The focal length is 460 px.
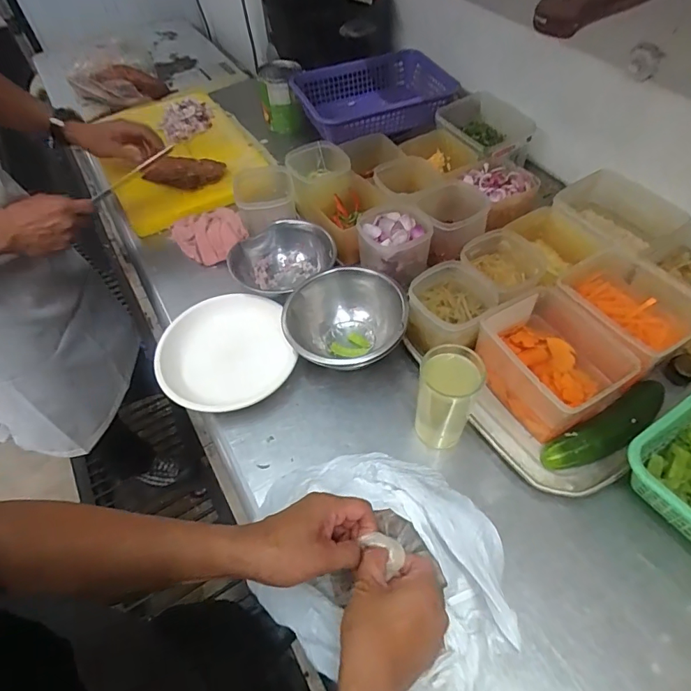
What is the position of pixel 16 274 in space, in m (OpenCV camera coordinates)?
(-0.620, -0.133, 0.859)

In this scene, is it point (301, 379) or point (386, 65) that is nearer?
point (301, 379)

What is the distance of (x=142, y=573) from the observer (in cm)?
38.4

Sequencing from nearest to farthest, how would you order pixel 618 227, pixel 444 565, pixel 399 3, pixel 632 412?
pixel 444 565
pixel 632 412
pixel 618 227
pixel 399 3

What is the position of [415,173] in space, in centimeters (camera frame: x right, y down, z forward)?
(12.9, -31.6, 83.8)

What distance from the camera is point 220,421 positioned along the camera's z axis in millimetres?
648

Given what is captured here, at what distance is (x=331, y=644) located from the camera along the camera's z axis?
0.42 m

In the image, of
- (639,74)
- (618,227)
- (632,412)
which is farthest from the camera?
(618,227)

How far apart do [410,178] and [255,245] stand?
0.32m

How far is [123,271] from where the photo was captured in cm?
218.0

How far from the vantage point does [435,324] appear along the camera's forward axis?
0.59 metres

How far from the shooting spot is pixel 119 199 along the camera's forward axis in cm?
94.8

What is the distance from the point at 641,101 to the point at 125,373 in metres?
1.28

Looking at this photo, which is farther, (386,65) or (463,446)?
(386,65)

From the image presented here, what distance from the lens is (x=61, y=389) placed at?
102.0 centimetres

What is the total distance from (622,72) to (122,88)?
125.2cm

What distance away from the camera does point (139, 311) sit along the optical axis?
82.60 inches

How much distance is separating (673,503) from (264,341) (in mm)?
536

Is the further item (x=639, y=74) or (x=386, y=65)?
(x=386, y=65)

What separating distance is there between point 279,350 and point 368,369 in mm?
134

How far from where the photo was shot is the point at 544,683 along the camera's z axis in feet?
1.47

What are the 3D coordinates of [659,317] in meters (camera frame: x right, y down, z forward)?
(0.439, -0.039, 0.637)

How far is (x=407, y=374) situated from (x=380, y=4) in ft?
3.14
